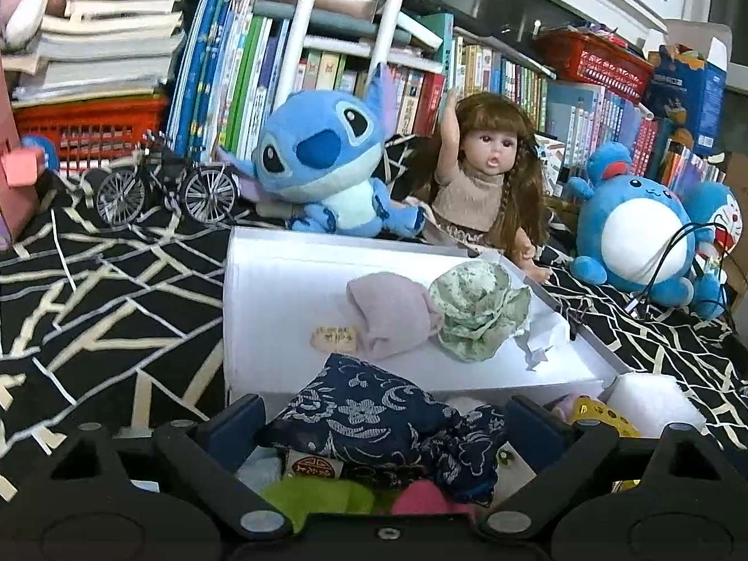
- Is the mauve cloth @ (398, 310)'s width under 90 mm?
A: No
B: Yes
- B
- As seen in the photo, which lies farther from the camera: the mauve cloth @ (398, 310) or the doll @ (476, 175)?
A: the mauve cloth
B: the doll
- B
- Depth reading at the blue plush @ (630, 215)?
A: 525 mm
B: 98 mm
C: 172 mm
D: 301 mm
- A
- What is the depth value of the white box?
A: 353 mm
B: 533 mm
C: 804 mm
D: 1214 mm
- A
